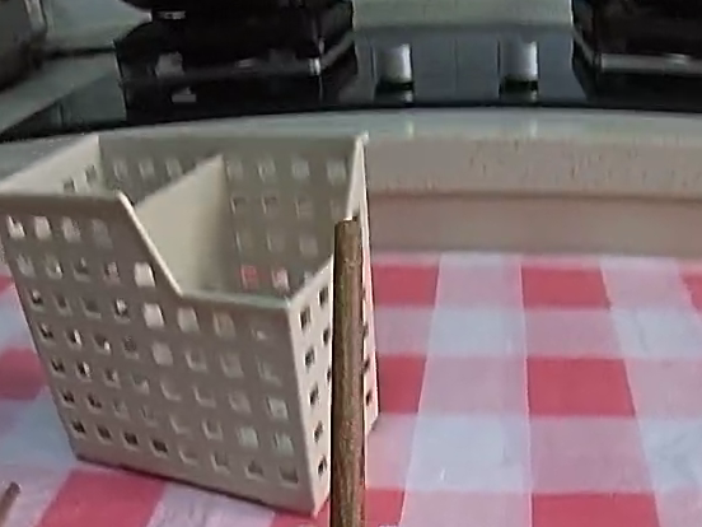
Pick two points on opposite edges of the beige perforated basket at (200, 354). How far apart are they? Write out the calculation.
Real span ~ 16.2 cm
Edge pixels: (168, 476), (179, 131)
Span in the image = sqrt((179 - 168)**2 + (476 - 131)**2) = 345 px
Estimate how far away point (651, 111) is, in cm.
53.2
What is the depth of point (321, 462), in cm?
33.3
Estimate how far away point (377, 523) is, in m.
0.334
